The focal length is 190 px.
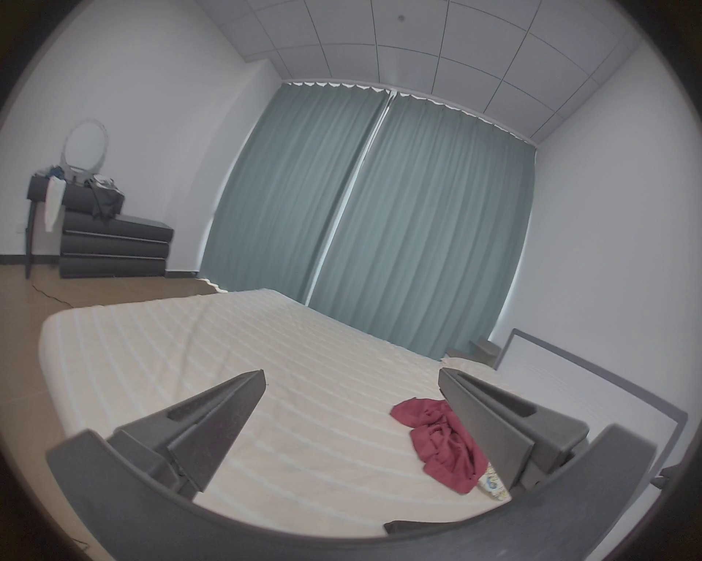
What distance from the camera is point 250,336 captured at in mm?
750

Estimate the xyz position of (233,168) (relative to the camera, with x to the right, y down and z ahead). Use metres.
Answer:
(-1.457, -1.398, 1.923)

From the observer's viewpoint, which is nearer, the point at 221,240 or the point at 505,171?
the point at 505,171

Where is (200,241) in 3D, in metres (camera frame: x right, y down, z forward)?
(-1.845, -0.473, 1.933)

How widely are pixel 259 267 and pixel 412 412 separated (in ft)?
6.206

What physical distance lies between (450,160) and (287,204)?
1.685 meters

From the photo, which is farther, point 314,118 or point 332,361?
point 314,118

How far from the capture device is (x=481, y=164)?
1.459 m

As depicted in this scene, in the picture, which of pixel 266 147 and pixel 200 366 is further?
pixel 266 147

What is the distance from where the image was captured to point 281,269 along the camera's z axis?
6.093 ft

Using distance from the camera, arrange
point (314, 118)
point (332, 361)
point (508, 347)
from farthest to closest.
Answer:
1. point (314, 118)
2. point (508, 347)
3. point (332, 361)

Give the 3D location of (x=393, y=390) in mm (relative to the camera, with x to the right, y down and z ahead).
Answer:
(188, 487, 754)

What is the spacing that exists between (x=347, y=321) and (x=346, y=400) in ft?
3.800

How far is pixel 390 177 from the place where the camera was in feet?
5.327

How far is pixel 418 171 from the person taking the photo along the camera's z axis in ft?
5.168

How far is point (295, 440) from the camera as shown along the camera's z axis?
37.5 cm

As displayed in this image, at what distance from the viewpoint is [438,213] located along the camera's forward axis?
1.567m

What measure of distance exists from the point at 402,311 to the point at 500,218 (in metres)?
1.314

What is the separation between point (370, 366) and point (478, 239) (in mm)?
1476

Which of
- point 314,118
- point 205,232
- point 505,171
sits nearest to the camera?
point 505,171

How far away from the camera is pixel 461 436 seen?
1.442 feet

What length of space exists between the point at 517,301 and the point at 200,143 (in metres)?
3.439

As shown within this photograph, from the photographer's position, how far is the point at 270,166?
182.8cm
